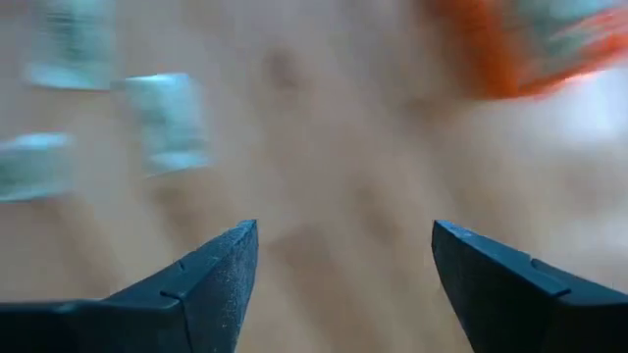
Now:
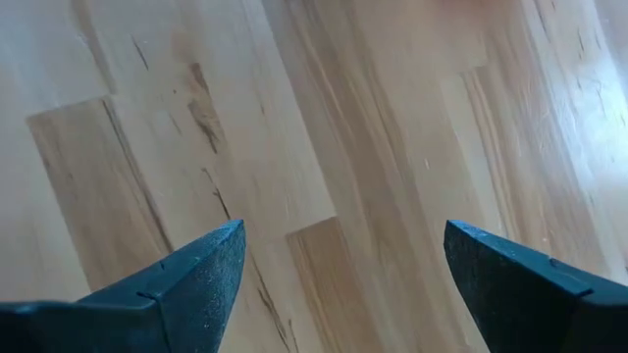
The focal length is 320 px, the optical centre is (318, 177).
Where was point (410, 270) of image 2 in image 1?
hidden
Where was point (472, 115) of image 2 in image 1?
[531, 185]
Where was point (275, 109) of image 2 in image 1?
[410, 209]
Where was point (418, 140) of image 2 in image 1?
[500, 211]
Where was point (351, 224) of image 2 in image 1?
hidden
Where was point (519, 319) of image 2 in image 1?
on the gripper
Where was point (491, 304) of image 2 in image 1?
on the gripper
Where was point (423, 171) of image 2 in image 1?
[506, 231]
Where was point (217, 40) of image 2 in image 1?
[366, 167]
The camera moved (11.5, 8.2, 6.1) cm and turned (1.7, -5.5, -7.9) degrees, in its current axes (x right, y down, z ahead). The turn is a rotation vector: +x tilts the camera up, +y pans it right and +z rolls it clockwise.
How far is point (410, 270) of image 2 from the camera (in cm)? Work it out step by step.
Match in image 1: hidden, so can't triangulate
Depth by eye ≈ 18.9 cm
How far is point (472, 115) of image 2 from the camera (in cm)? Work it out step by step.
Match in image 1: (531, 185)
Lens distortion: small
Without the rotation = (531, 185) rotated by (-1.7, 5.5, 7.9) degrees = (575, 229)
Disparity in y = 229 - 115 = 114 px
Pixels from centre = 229 - 177 = 52 px
Depth = (focal length × move down - pixels from centre × move ahead) / disparity = (320 × 8.2 - 52 × 6.1) / 114 = (2624 - 317.2) / 114 = 2306.8 / 114 = 20.2 cm
